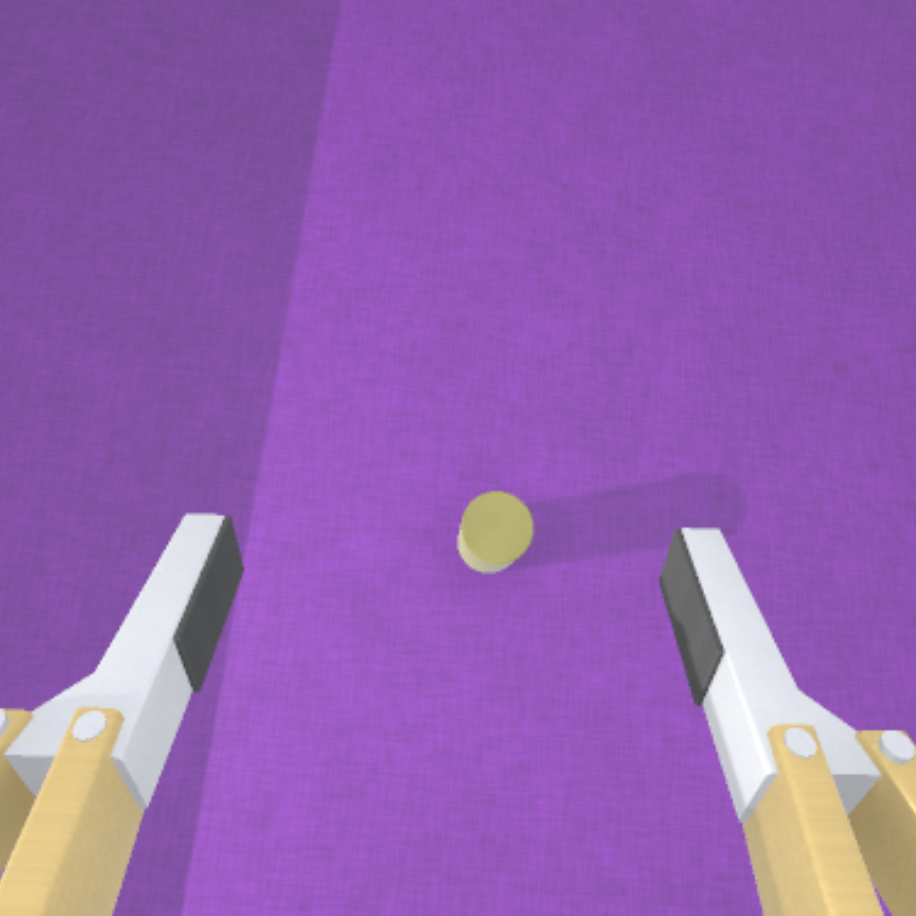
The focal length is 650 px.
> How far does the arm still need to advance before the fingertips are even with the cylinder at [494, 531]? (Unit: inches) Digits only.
6.1
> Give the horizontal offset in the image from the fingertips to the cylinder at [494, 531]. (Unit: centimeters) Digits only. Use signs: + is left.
-1.7
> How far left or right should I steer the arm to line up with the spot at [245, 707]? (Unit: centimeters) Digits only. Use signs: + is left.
+13.3
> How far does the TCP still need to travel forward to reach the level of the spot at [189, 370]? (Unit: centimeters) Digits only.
29.2
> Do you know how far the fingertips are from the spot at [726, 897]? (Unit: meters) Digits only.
0.376
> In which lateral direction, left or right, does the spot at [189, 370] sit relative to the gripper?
left
